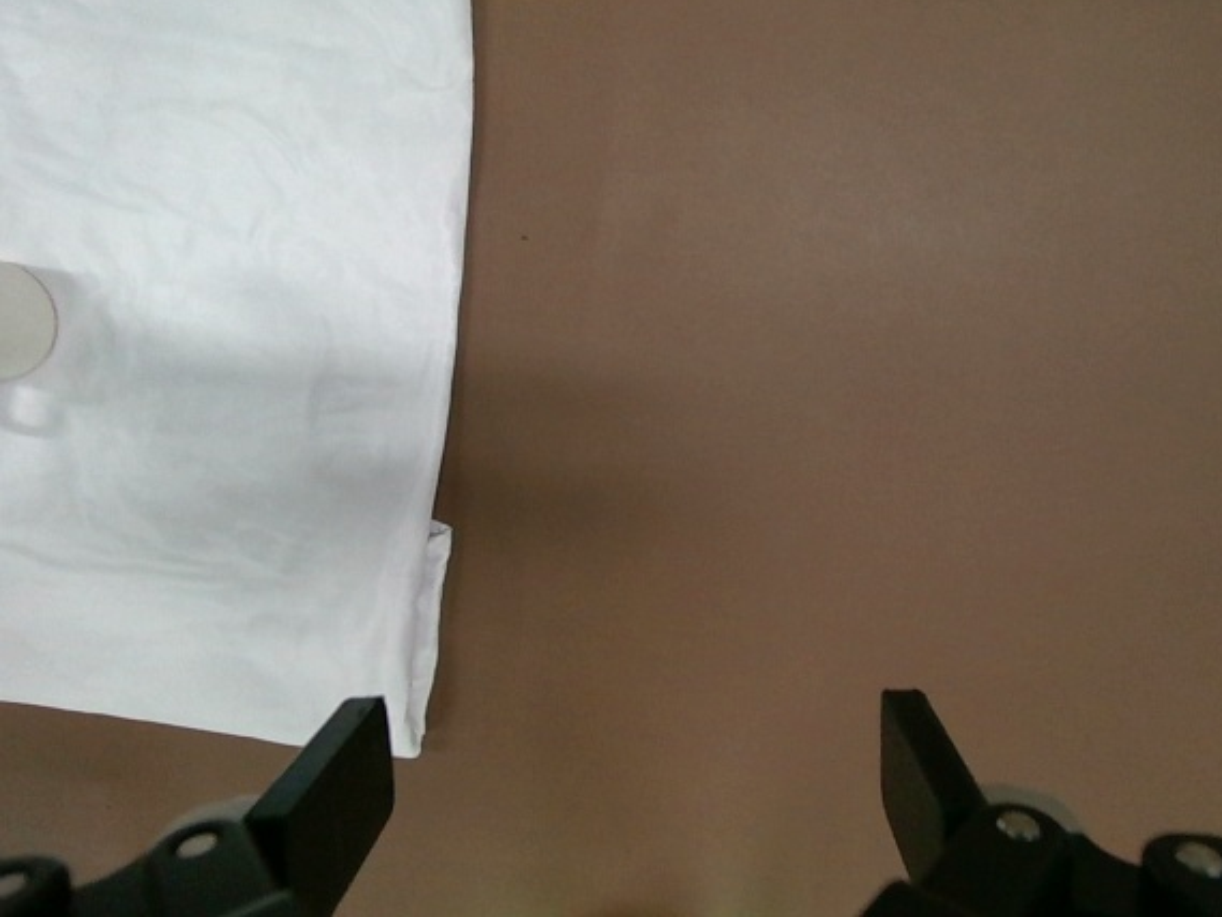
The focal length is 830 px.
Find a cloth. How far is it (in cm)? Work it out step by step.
Pixel: (237, 89)
Edges: (61, 319), (453, 339)
Apparent span = √((453 − 61)² + (339 − 319)²) = 393 px
Actual span ≈ 29.4 cm
Distance from the camera = focal length × actual span / apparent span = 830 × 29.4 / 393 = 62.1 cm
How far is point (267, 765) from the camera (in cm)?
67.3
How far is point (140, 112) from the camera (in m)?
0.601
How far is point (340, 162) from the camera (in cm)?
60.2
